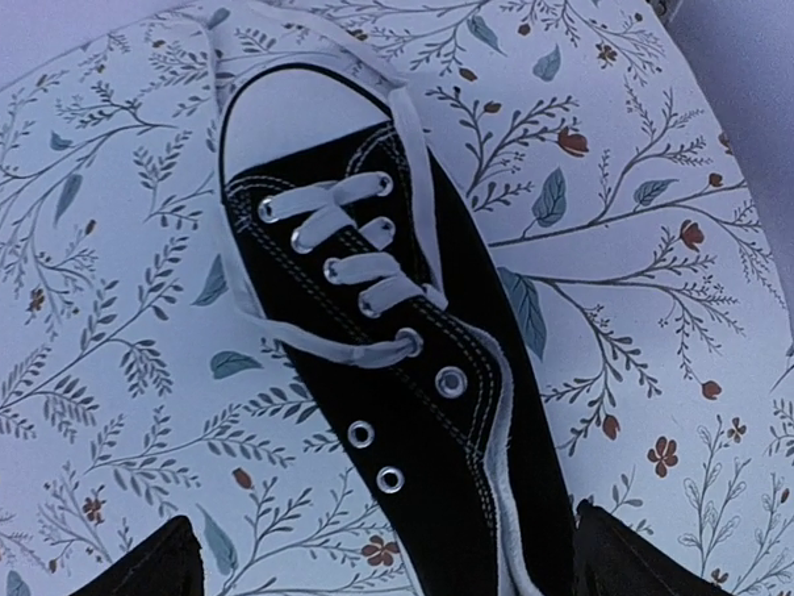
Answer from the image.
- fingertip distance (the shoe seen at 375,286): 7.4 centimeters
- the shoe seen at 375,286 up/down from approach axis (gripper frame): up 3.7 centimeters
